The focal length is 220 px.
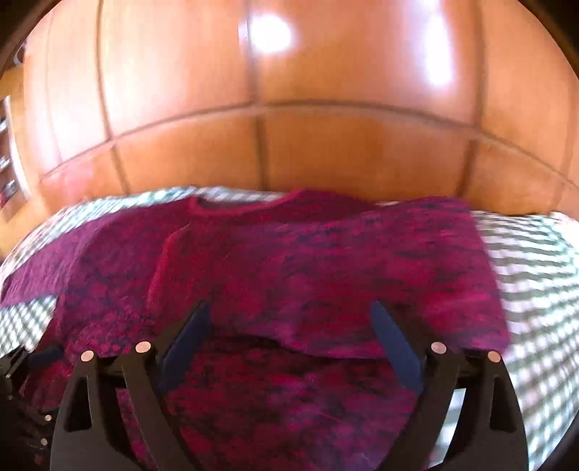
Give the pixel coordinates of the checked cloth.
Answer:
(535, 290)

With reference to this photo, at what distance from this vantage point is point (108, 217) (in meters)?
0.261

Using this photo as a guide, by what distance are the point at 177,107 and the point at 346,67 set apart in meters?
0.302

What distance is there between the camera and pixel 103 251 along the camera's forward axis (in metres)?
0.204

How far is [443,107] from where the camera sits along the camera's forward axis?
0.251 m

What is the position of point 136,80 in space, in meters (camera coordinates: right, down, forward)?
(-0.306, -0.332, 0.280)

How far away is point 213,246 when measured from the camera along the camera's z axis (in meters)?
0.188

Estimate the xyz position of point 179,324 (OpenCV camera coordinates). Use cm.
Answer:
(-4.5, 3.3, 8.1)

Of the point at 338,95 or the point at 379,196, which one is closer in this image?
the point at 338,95

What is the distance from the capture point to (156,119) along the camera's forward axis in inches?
13.14

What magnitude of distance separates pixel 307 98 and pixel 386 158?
168 millimetres

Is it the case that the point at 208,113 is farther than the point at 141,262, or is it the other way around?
the point at 208,113

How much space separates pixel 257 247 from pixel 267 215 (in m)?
0.077

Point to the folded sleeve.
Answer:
[326, 271]

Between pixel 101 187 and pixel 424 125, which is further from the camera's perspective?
pixel 101 187

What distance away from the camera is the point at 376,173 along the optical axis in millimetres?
363

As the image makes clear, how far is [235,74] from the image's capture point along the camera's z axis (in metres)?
0.283

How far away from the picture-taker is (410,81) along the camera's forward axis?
0.777 feet

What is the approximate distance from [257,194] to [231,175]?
98mm
